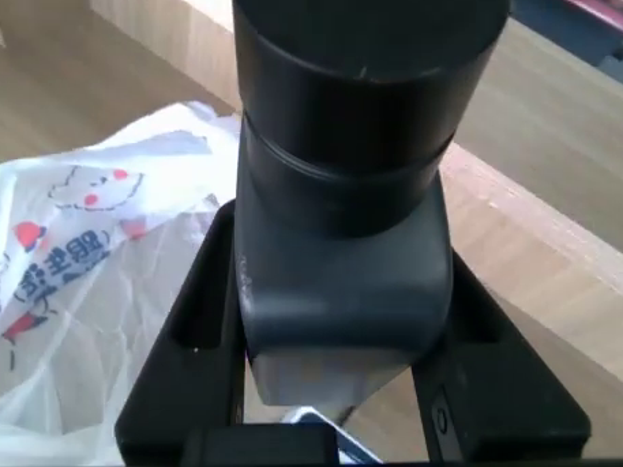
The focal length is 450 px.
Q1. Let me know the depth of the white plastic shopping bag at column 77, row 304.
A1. 40.7 cm

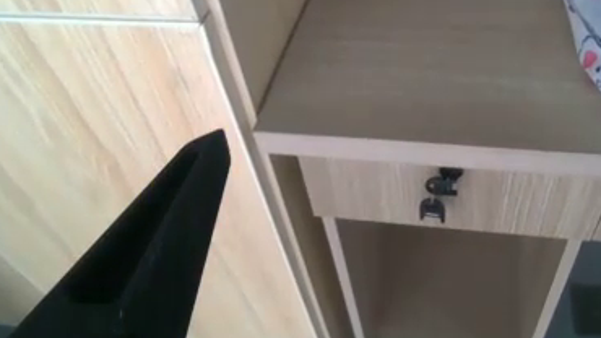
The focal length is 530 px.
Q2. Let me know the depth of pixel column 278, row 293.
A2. 73.0 cm

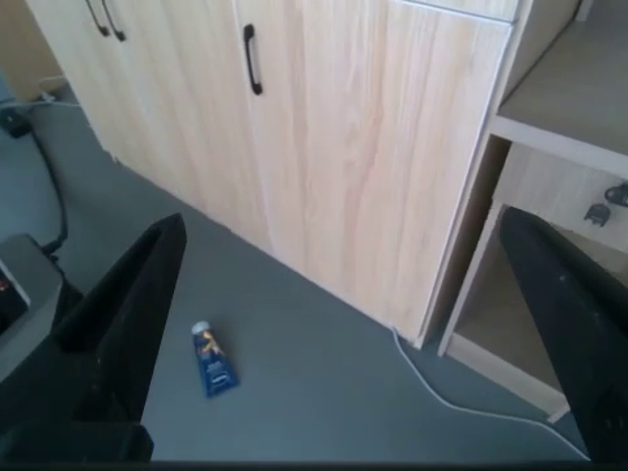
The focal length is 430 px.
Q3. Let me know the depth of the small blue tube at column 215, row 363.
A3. 104.0 cm

